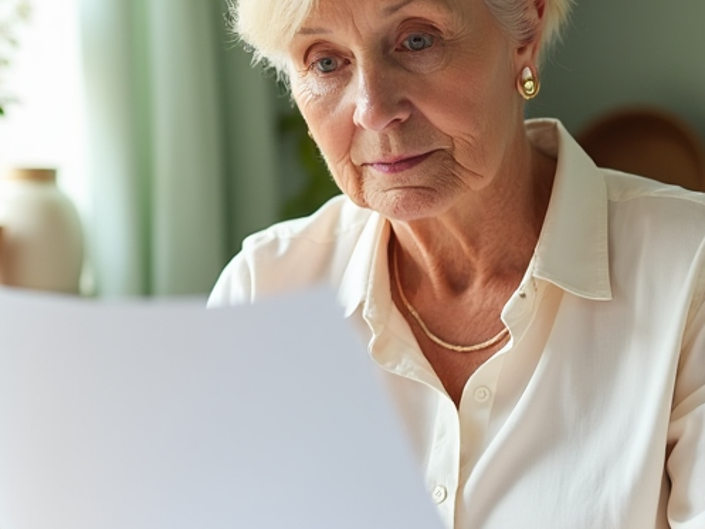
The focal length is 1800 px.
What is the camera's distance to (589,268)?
1.52m

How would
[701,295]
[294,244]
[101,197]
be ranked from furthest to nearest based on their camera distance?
[101,197]
[294,244]
[701,295]

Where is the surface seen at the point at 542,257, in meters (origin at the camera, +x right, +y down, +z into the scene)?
(0.16, -0.01, 1.52)

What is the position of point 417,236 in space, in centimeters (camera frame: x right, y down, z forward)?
(6, -3, 167)

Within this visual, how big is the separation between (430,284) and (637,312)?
0.80 ft

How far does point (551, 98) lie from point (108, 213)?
125cm

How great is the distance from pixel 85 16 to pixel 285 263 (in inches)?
55.8

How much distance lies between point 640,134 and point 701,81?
163 millimetres

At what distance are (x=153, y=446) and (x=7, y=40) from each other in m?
2.10

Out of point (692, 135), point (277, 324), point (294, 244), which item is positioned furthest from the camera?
point (692, 135)

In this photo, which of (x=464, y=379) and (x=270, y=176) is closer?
(x=464, y=379)

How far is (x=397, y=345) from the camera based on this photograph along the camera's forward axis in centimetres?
159

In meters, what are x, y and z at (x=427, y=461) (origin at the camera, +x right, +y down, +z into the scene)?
(0.06, 0.17, 1.52)

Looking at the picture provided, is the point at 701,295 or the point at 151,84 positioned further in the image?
the point at 151,84

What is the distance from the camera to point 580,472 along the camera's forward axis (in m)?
1.45

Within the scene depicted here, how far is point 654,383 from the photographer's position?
1440 millimetres

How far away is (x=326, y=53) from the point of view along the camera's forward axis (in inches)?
63.6

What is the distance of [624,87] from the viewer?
3.80 meters

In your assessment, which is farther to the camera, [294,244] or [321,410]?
[294,244]

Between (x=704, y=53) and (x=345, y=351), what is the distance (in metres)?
3.00

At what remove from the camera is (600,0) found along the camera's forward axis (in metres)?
3.82

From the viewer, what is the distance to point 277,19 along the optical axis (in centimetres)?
159

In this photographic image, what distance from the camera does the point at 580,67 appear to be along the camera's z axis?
3857 millimetres
